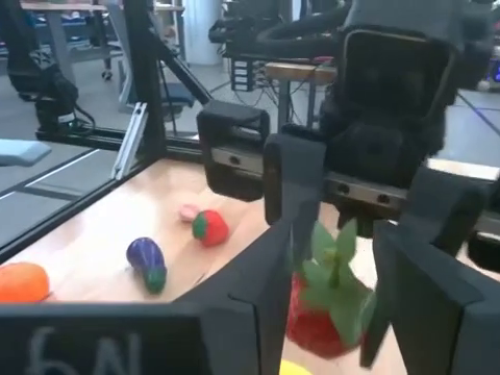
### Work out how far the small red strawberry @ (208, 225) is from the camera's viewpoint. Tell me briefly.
Maybe 42.4 cm.

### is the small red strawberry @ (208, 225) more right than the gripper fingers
No.

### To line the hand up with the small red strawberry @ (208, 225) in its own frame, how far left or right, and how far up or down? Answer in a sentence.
Move 12.1 cm left and 14.1 cm down.

